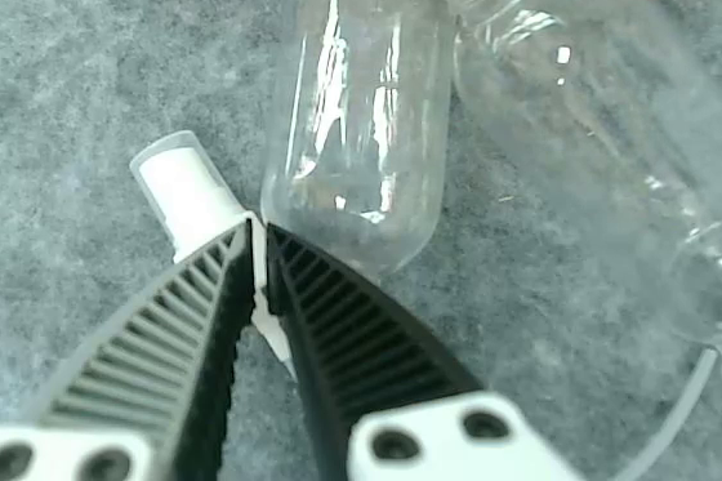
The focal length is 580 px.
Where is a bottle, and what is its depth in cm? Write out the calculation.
Location: (589, 88)
Opposite edges: (535, 184), (688, 49)
Span in pixels = sqrt((688 - 535)**2 + (184 - 49)**2) = 204 px
Real span ~ 5.6 cm
Distance = focal length * real span / span in pixels = 580 * 5.6 / 204 = 15.9 cm
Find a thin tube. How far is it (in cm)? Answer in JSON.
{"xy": [660, 441], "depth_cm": 14.1}
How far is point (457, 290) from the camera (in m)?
0.147
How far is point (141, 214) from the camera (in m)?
0.153
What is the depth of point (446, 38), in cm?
14.9
